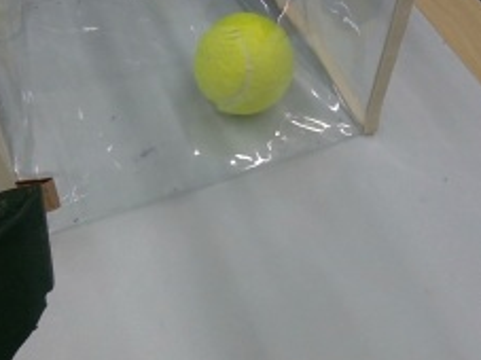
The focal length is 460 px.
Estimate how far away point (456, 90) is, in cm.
36.6
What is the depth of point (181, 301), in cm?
26.1
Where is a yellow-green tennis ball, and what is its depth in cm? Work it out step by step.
Pixel: (244, 62)
Opposite edges: (193, 63), (293, 63)
Size in pixels = 293 − 193 = 100 px
True size ≈ 6.5 cm
Depth = focal length × true size / size in pixels = 460 × 6.5 / 100 = 29.9 cm
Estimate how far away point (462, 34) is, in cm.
42.8
